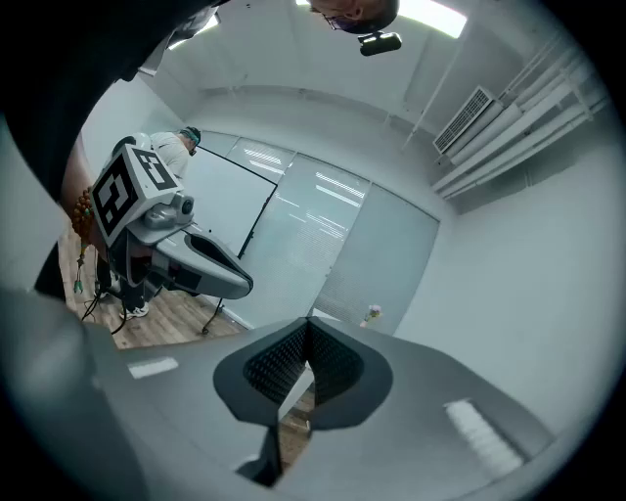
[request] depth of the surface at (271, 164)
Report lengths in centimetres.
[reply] 181.4 centimetres from the camera.
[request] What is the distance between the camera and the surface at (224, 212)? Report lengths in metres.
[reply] The camera is 1.380 metres from the surface at (224, 212).
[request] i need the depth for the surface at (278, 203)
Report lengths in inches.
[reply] Its depth is about 69.6 inches.
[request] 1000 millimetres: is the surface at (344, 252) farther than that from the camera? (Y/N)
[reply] Y
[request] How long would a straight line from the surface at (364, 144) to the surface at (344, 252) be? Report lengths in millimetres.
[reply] 1520 millimetres or so.
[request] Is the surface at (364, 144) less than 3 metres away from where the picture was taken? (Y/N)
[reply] Y
